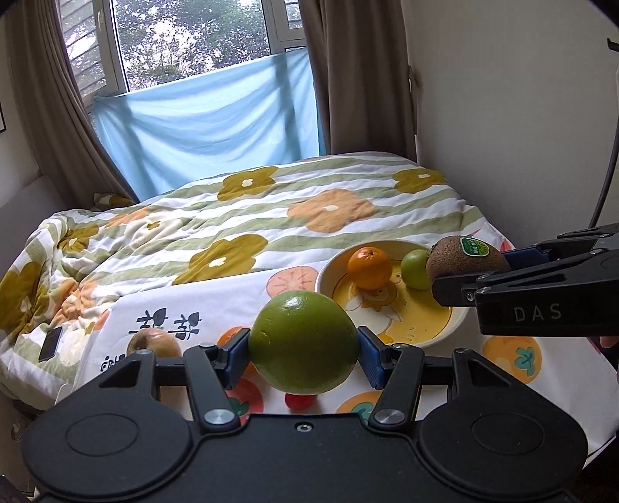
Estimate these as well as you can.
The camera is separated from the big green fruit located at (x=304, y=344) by 0.12 metres.
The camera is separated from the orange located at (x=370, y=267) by 0.36 metres.
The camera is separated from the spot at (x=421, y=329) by 0.32 metres.
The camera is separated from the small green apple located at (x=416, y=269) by 0.36 metres.
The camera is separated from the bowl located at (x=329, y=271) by 0.40 metres.
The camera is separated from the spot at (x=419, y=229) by 0.79 metres.
